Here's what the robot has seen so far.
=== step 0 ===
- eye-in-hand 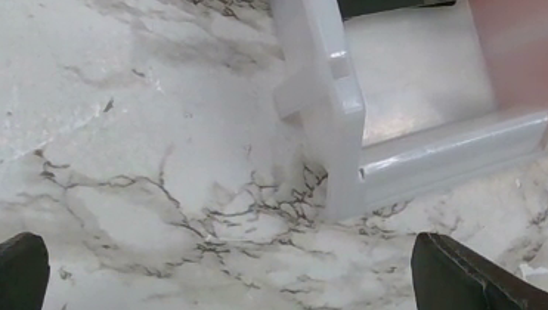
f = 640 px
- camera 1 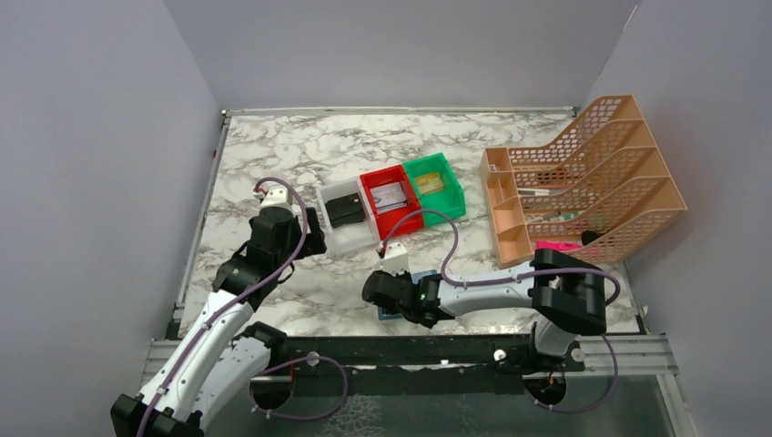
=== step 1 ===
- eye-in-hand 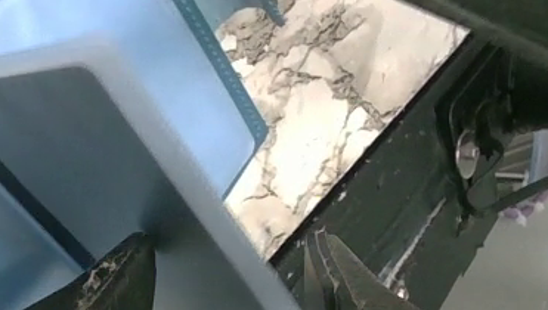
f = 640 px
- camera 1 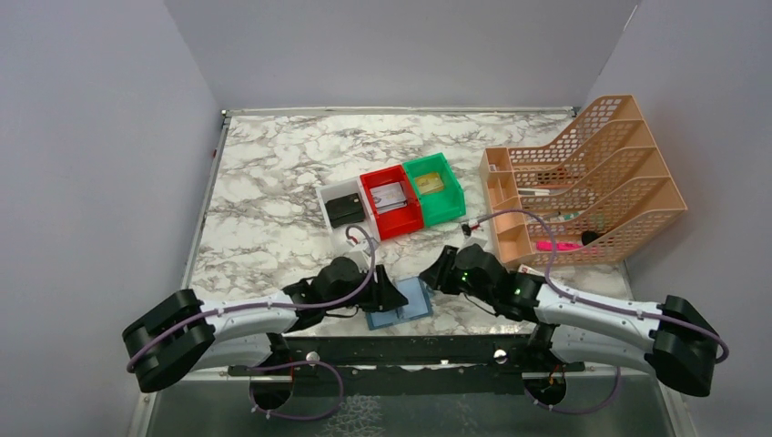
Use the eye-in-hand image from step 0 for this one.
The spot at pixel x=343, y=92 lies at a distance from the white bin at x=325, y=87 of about 0.8 cm.
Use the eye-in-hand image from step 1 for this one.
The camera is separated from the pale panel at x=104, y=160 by 12.6 cm.
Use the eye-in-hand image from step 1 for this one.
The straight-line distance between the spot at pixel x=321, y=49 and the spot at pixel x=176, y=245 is 15.1 cm.
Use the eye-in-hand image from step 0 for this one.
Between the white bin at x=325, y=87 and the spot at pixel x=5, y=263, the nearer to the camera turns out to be the spot at pixel x=5, y=263.
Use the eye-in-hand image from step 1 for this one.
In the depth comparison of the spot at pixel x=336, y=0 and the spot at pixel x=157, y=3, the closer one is the spot at pixel x=157, y=3.
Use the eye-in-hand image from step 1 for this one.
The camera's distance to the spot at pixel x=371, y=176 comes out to 31.1 cm.
